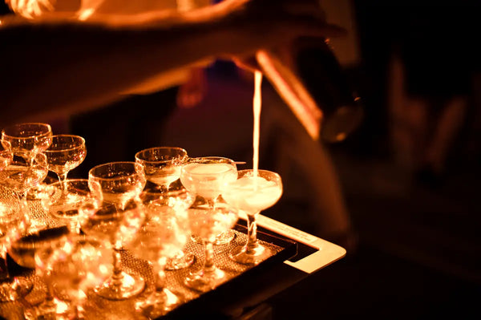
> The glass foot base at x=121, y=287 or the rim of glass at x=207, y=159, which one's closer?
the glass foot base
